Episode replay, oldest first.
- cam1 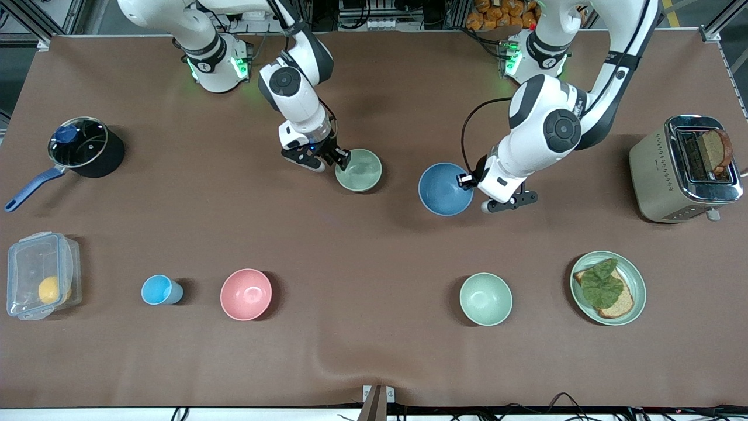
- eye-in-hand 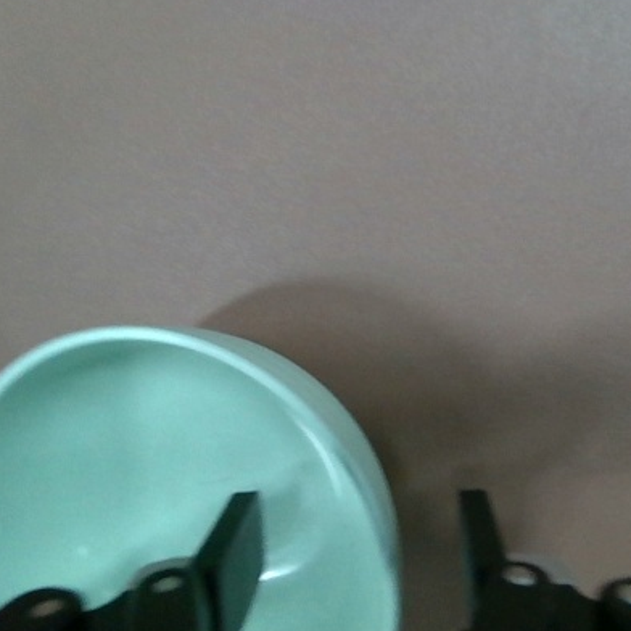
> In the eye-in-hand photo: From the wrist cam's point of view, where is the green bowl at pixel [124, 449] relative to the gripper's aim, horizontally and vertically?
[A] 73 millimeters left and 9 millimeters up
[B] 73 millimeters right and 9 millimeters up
A
